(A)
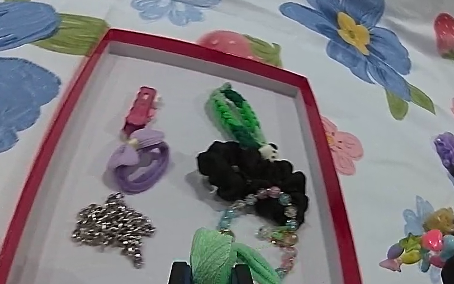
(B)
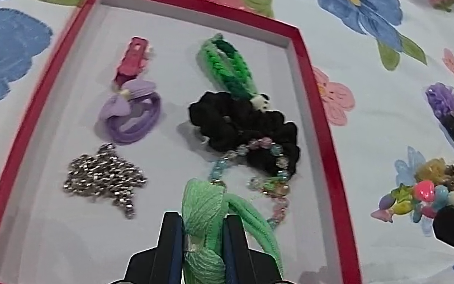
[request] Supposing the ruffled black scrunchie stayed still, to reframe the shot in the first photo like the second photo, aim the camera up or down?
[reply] down
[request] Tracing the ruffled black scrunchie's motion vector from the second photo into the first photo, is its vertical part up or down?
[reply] down
